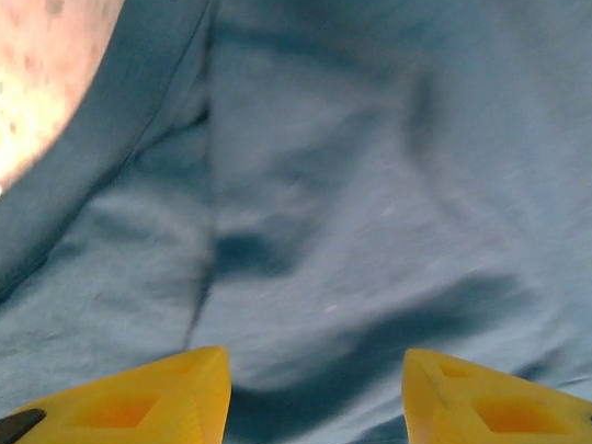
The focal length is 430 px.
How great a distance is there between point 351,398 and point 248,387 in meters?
0.047

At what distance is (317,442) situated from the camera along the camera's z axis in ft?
0.637

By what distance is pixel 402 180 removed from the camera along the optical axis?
0.493ft

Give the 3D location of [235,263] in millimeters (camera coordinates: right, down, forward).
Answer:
(-21, 14, 149)

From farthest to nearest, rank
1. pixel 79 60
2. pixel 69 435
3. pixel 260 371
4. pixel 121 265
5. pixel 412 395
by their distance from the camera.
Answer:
1. pixel 260 371
2. pixel 121 265
3. pixel 79 60
4. pixel 412 395
5. pixel 69 435

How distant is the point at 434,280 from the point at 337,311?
4.2cm

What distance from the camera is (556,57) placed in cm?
14.4

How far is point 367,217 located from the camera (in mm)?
153

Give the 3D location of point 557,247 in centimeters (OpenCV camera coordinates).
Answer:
(11.4, 1.1, 18.1)

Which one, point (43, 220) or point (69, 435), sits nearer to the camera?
point (69, 435)

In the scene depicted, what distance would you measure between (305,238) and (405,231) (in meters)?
0.039

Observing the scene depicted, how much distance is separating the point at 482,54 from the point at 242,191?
9.1 cm

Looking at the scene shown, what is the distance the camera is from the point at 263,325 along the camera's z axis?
0.163 m

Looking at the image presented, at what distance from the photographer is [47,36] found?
10.9 centimetres

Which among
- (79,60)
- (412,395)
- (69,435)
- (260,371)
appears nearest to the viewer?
(69,435)

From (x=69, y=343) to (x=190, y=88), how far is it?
0.096m

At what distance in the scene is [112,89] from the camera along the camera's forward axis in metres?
0.117

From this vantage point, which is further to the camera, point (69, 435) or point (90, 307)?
point (90, 307)

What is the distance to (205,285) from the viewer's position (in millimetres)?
150

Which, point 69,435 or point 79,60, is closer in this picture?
point 69,435

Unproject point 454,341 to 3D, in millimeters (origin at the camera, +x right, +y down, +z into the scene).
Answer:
(71, 54, 190)

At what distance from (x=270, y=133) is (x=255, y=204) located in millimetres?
24

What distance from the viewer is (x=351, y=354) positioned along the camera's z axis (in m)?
0.179
